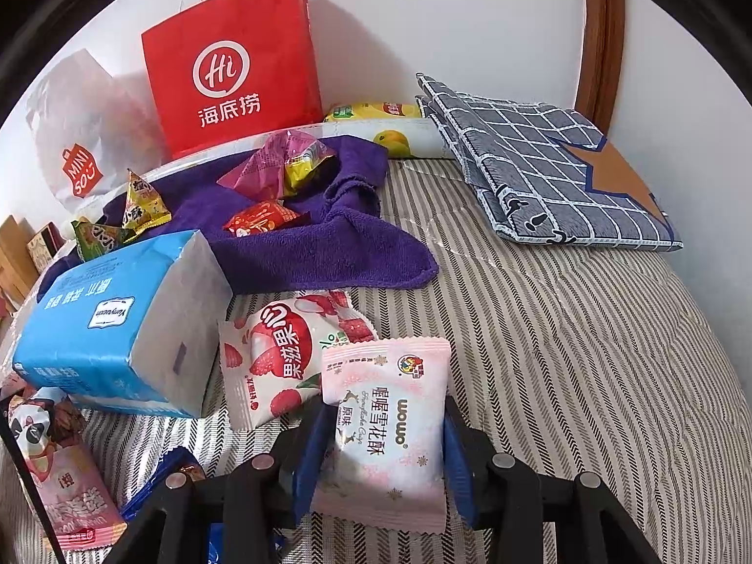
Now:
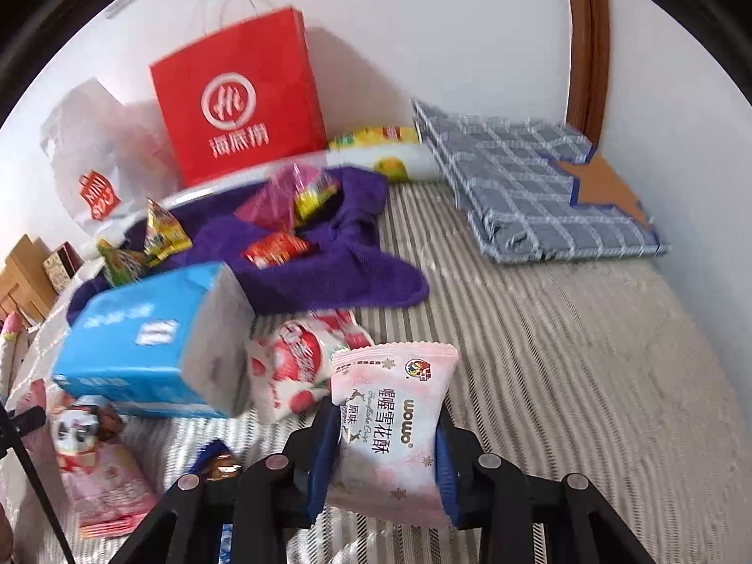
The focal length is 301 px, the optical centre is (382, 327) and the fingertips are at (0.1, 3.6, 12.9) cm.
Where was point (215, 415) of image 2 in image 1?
[180, 414]
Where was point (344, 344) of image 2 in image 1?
[339, 332]
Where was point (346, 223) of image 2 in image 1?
[343, 192]
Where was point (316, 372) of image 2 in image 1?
[304, 366]
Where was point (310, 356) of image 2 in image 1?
[297, 345]
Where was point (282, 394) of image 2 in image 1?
[261, 392]
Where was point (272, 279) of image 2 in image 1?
[254, 251]
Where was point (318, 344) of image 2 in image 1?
[307, 331]
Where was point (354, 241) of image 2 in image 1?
[351, 208]
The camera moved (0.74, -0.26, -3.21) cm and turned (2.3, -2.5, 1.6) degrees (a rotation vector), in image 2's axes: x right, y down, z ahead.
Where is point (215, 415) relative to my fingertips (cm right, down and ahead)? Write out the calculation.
Same point in image 1: (180, 414)
Lens distortion: too large to triangulate
Depth ≈ 14.9 cm
Right of the camera ≈ -9.6 cm
Down from the camera ≈ 5.1 cm
Offset = (right, down, depth) - fingertips = (-9.6, 5.1, 14.9) - (0.1, 3.6, 12.9) = (-9.7, 1.5, 2.0) cm
Between the fingers? no
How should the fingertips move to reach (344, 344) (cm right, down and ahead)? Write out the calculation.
Same point in image 1: (339, 332)
Lens distortion: small
Corrected for the turn = (339, 332) rotated by (-2.3, 2.5, -1.6) degrees = (353, 345)
Shift in x = 353 - 344 = 9 px, too small to triangulate
Depth ≈ 16.9 cm
Right of the camera = (x - centre x) · depth / focal length = (344 - 382) · 16.9 / 301 = -2.1 cm
Down from the camera = (y - centre y) · depth / focal length = (344 - 327) · 16.9 / 301 = 1.0 cm
Offset = (right, down, depth) - fingertips = (-2.1, 1.0, 16.9) - (0.1, 3.6, 12.9) = (-2.2, -2.6, 4.0) cm
Between the fingers? no
